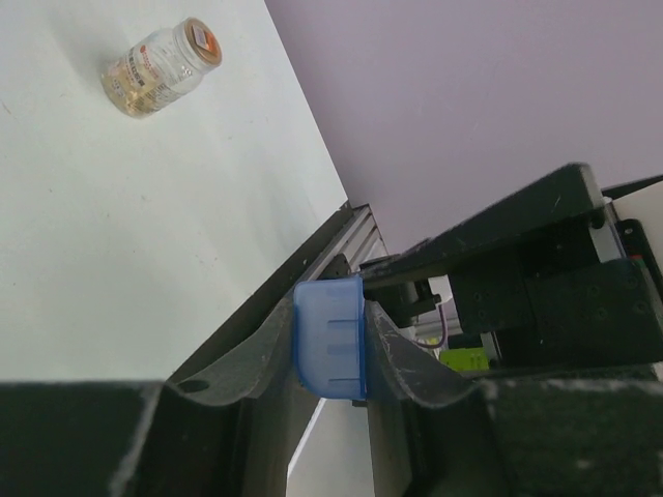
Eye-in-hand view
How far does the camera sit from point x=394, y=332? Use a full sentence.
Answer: The estimated depth of point x=394, y=332 from the camera is 11.0 cm.
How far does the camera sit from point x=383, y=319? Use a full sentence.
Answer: The estimated depth of point x=383, y=319 from the camera is 12.4 cm.
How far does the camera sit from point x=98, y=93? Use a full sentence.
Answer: The estimated depth of point x=98, y=93 from the camera is 33.3 cm.
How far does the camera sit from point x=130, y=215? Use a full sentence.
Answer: The estimated depth of point x=130, y=215 from the camera is 32.9 cm.
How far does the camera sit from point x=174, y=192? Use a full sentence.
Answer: The estimated depth of point x=174, y=192 from the camera is 37.9 cm.
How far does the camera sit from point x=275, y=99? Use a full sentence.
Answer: The estimated depth of point x=275, y=99 from the camera is 60.7 cm.
